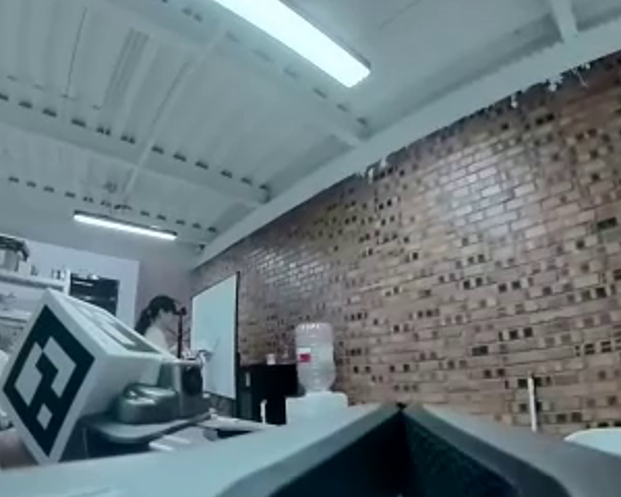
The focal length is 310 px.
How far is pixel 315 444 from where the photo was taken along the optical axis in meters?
0.08

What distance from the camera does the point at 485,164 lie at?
1527mm

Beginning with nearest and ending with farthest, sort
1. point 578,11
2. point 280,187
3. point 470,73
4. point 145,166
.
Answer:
1. point 578,11
2. point 470,73
3. point 145,166
4. point 280,187

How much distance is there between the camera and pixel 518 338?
1213 millimetres

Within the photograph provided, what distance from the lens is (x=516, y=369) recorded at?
3.907 ft

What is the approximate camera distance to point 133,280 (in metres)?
4.40

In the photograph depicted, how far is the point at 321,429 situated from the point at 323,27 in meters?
1.65

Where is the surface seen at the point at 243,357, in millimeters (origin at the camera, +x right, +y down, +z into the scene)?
(-736, 1127, 3288)

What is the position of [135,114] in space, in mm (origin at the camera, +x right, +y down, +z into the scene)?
(-1452, -1049, 2425)

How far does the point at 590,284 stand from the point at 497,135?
3.215 ft

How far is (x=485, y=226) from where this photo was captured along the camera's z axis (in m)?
1.46

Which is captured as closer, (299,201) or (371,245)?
(371,245)

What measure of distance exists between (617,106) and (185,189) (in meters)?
3.87

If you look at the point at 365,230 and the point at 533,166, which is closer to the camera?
the point at 533,166

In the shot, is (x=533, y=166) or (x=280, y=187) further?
(x=280, y=187)

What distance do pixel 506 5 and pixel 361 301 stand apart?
209.9 centimetres

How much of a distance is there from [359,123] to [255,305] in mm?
2012

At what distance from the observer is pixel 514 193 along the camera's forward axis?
53.53 inches

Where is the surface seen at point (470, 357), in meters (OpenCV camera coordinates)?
(0.795, 0.569, 1.393)

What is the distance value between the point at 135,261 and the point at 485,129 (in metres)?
4.60

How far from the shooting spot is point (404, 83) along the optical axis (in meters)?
2.01

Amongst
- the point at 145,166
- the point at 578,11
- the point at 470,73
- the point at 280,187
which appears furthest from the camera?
the point at 280,187

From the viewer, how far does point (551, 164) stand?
1.22 metres
